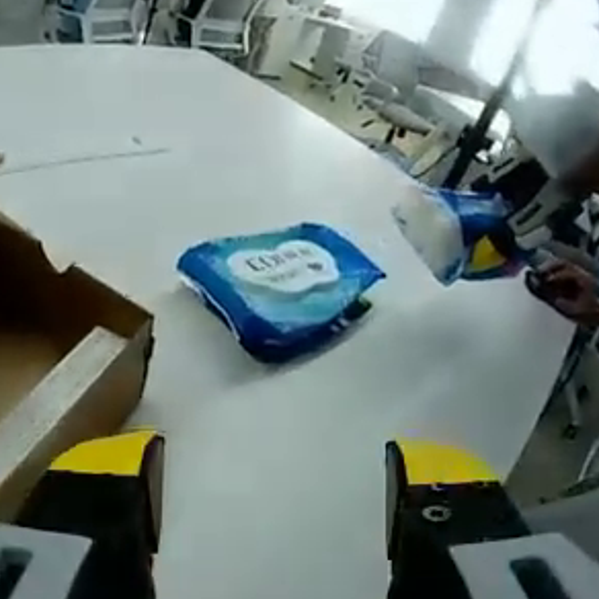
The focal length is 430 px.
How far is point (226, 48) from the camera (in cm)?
288.8
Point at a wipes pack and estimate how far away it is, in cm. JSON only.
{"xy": [286, 290], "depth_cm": 35.0}
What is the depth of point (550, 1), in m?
0.695
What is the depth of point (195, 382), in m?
0.301
